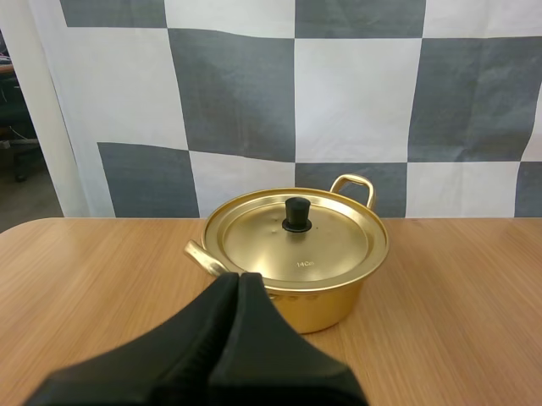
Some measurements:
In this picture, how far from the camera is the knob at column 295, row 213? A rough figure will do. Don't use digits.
twenty-nine centimetres
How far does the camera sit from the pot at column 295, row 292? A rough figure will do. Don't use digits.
twenty-four centimetres
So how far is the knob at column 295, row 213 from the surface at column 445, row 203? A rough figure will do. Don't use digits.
twenty-eight centimetres
